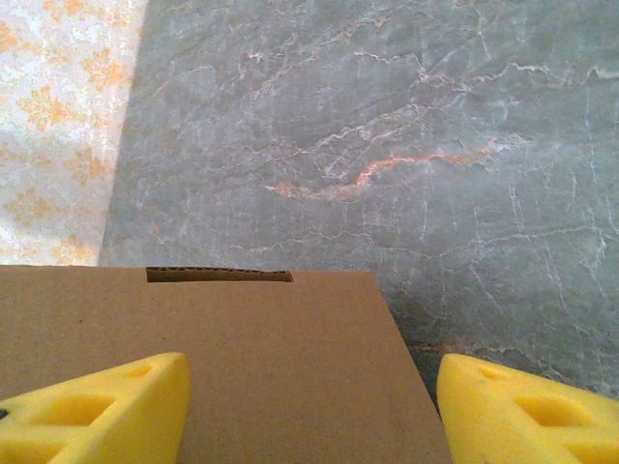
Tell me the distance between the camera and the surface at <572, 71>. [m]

roughly 0.163m

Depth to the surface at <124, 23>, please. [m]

roughly 0.528m

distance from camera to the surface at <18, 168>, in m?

roughly 0.514m

